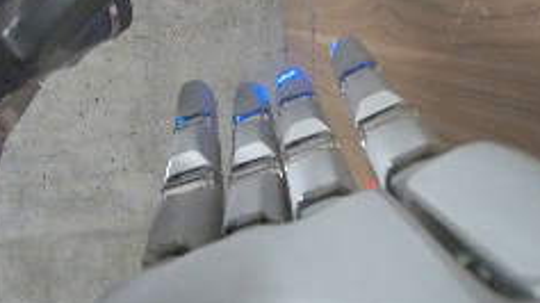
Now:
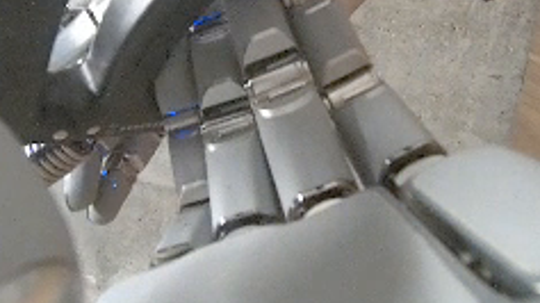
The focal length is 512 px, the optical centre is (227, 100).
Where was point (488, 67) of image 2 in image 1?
[258, 47]
